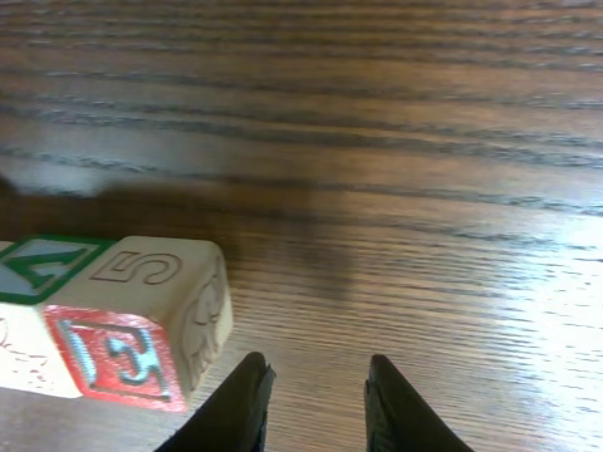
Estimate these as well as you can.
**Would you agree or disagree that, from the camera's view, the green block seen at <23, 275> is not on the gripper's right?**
agree

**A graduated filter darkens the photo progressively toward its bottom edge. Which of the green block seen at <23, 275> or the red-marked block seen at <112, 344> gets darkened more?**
the red-marked block

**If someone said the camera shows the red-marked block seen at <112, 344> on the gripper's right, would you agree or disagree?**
disagree

